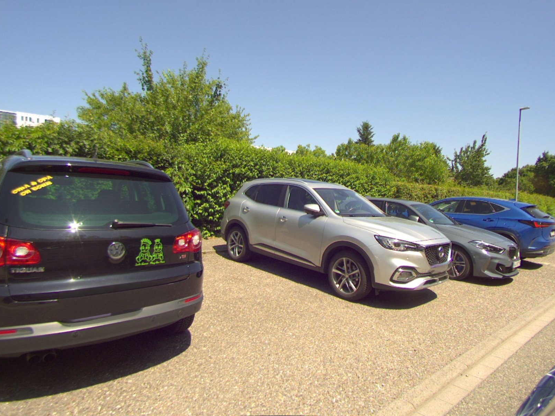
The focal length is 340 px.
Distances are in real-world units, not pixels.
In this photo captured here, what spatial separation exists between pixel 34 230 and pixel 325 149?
4585 cm

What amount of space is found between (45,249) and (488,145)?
32.1m

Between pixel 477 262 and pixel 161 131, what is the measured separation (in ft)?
26.6

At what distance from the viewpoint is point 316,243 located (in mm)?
5299

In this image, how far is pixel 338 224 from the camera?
5.04 metres

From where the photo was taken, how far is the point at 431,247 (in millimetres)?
4723

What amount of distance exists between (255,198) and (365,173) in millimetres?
7533

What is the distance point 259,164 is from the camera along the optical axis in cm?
971

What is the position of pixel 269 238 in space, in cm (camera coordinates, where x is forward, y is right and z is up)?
(613, -13, -52)

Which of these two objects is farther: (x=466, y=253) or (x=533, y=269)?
(x=533, y=269)

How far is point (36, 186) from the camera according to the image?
2.36m

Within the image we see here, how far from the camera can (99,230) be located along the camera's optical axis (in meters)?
2.37

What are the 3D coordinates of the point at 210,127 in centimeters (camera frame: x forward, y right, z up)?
(1013, -198, 230)

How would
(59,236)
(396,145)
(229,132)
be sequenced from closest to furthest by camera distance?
1. (59,236)
2. (229,132)
3. (396,145)

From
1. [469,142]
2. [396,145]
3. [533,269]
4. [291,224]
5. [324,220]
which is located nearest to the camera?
[324,220]

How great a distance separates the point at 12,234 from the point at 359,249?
379 cm

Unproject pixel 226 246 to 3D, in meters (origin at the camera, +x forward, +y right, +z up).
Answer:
(7.40, -1.09, -0.80)

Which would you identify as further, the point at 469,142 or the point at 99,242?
the point at 469,142

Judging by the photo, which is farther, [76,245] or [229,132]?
[229,132]

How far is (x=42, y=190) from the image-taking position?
92.5 inches

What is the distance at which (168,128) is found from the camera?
952 cm

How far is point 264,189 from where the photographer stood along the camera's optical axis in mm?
6683

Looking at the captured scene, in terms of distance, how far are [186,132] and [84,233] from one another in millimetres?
8395
